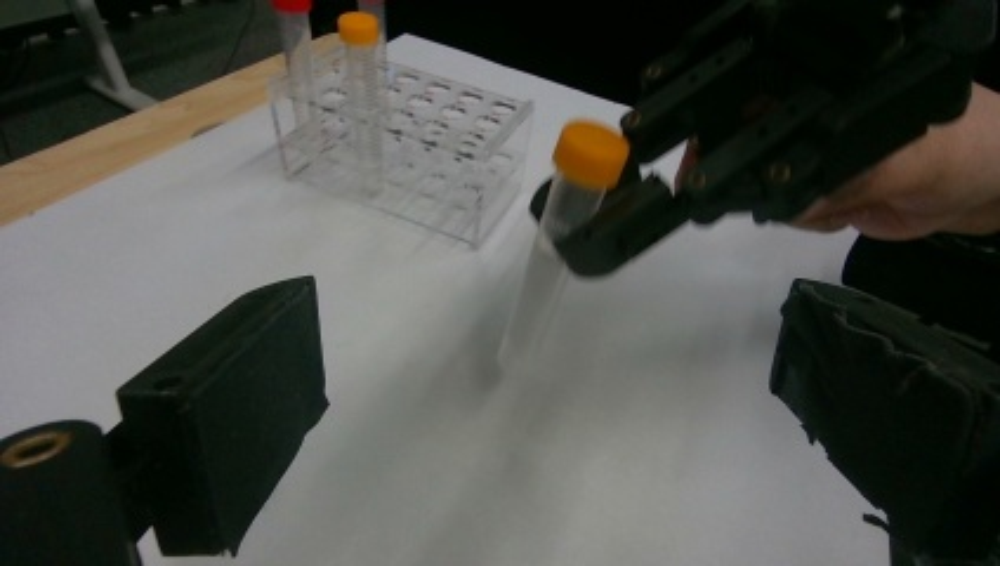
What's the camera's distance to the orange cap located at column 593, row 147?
The camera sees the orange cap located at column 593, row 147 at a depth of 146 millimeters.
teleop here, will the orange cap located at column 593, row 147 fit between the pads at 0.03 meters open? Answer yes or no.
yes
